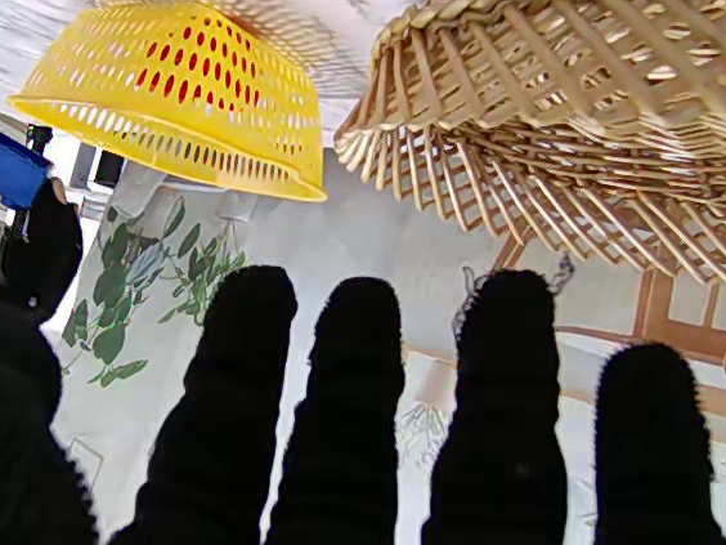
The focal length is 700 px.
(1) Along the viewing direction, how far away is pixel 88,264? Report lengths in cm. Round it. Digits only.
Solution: 115
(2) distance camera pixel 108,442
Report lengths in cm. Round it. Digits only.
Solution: 97
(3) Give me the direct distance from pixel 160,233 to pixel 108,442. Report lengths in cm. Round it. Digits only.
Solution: 32
